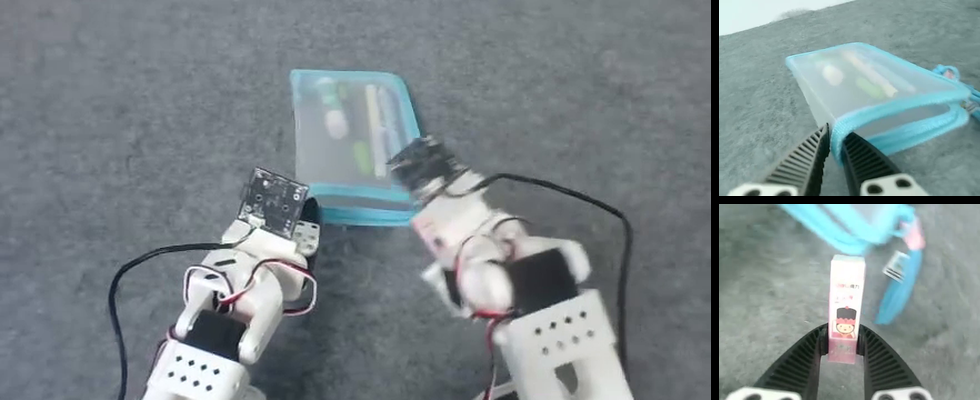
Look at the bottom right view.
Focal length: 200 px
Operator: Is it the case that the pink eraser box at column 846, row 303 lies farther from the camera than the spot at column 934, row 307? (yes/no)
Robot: no
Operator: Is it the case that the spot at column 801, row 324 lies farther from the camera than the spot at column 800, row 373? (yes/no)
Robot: yes
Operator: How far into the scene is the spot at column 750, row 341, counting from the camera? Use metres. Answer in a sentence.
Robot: The camera is 0.211m from the spot at column 750, row 341.
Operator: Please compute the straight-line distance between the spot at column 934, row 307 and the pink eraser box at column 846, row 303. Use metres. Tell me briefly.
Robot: Somewhere around 0.159m.
